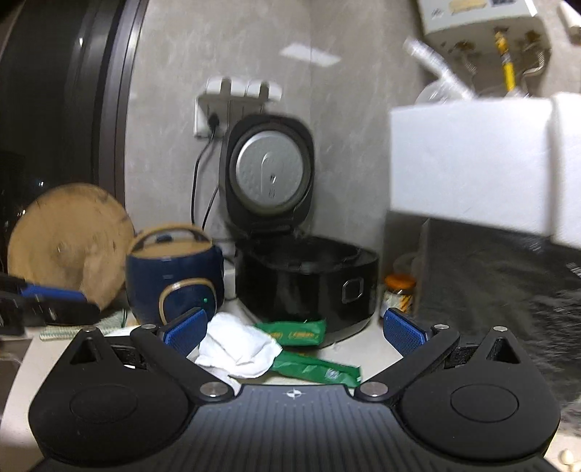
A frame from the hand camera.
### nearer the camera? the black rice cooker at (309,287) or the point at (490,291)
the point at (490,291)

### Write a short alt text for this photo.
A gripper with blue-tipped fingers faces a cluttered counter with an open black cooker and a crumpled white item.

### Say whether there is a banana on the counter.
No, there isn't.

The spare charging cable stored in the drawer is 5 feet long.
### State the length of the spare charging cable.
5 feet

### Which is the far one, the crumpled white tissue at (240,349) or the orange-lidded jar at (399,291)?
the orange-lidded jar

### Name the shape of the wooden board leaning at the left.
Round

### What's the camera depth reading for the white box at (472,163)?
289 mm

